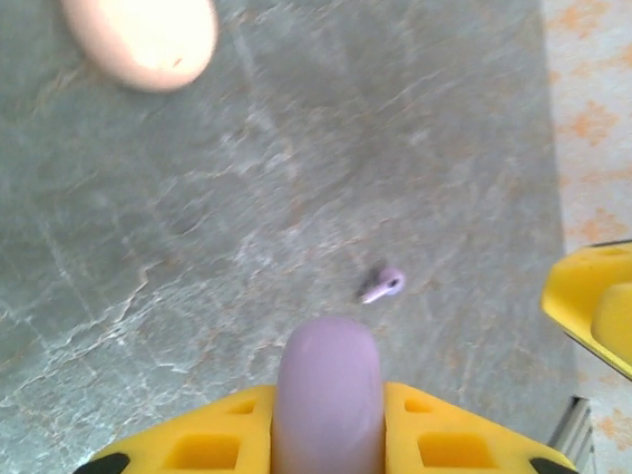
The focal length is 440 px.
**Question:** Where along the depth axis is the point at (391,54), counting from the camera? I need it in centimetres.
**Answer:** 28.0 cm

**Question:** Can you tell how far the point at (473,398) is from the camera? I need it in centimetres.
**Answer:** 34.2 cm

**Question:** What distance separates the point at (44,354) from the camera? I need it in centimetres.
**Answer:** 13.0 cm

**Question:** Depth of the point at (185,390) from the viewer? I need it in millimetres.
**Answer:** 162 mm

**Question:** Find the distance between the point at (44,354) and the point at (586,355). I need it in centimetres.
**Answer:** 69.0 cm

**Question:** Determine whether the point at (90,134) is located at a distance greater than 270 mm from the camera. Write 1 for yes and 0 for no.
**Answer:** 0

